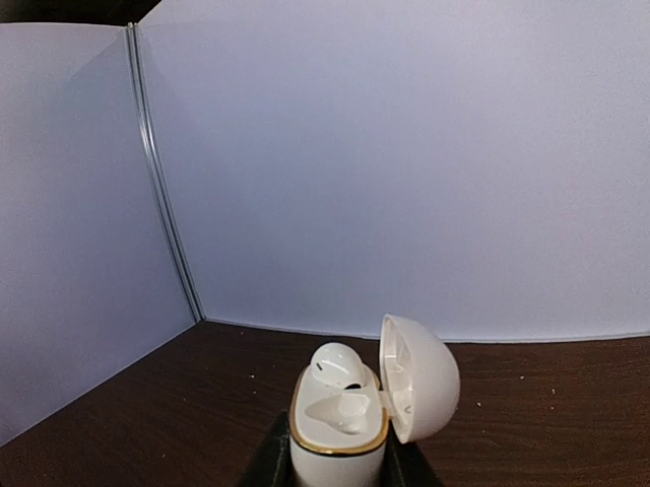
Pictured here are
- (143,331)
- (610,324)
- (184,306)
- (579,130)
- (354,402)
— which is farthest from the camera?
(184,306)

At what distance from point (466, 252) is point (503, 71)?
0.31m

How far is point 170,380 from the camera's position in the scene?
0.64 metres

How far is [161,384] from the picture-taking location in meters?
0.63

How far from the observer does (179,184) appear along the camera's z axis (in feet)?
2.84

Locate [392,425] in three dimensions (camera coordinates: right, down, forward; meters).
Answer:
(0.015, 0.044, 0.073)

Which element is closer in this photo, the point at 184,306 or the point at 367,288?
the point at 367,288

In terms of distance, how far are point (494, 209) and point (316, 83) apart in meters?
0.39

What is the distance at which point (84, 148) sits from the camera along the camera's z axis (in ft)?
2.31

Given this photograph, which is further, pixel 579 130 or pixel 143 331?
pixel 143 331

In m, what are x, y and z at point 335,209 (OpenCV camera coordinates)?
(0.011, -0.061, 0.661)

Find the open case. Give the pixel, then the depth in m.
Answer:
[340,451], 0.062 m

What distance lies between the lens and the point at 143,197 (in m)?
0.86

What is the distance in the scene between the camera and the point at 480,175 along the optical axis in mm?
515

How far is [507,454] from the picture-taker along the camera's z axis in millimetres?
319

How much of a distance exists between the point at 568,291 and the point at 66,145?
3.677ft

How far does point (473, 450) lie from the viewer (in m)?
0.34

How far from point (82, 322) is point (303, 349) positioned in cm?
55.3
